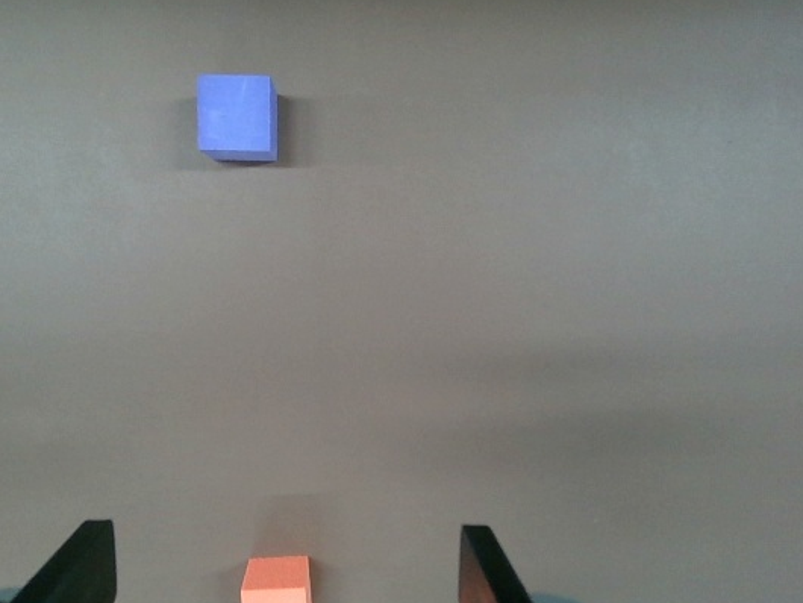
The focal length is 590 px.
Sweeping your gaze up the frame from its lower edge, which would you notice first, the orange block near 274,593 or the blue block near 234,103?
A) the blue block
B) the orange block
B

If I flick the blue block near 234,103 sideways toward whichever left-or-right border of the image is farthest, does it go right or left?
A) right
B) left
A

